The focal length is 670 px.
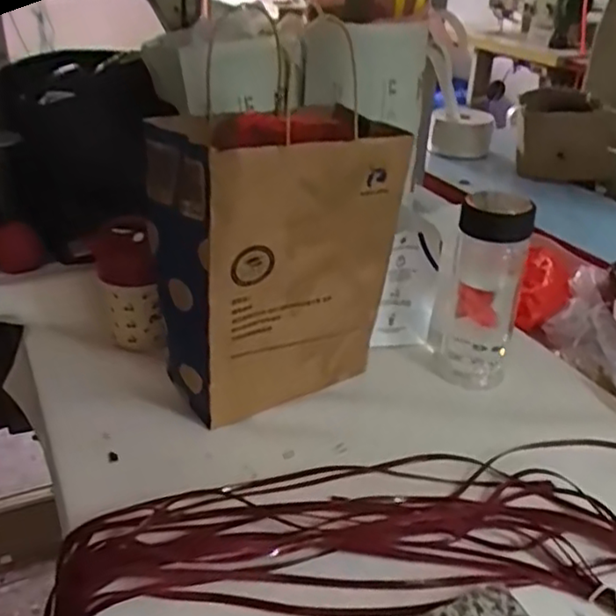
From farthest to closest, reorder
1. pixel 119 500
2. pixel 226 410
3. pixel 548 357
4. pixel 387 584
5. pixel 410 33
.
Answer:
pixel 410 33, pixel 548 357, pixel 226 410, pixel 119 500, pixel 387 584

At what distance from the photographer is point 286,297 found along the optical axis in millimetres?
686

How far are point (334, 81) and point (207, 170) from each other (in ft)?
1.268

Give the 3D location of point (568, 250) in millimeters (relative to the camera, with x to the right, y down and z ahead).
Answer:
(400, -89, 1027)

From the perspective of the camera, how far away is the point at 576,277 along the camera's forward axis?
0.985m

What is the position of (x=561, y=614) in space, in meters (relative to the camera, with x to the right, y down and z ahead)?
(0.199, 0.241, 0.528)

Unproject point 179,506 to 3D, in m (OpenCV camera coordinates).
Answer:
(-0.115, 0.178, 0.604)

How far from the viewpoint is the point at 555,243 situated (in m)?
1.034

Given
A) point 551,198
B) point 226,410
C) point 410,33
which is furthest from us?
point 551,198

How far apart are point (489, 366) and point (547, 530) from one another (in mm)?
248

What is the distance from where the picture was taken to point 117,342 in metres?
0.835

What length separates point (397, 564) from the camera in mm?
567

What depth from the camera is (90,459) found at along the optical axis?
26.66 inches

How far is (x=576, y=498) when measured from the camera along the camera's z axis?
2.071 ft

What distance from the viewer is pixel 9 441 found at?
1.698 meters

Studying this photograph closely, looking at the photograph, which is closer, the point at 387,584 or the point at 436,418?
the point at 387,584

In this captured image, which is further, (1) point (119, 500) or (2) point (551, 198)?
(2) point (551, 198)

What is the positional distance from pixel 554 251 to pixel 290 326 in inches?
20.61

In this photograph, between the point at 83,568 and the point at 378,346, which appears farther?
the point at 378,346

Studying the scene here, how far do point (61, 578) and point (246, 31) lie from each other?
70.8 centimetres

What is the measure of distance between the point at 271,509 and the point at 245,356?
0.158 metres

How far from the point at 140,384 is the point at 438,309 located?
0.371m

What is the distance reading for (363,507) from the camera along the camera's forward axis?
61.6cm
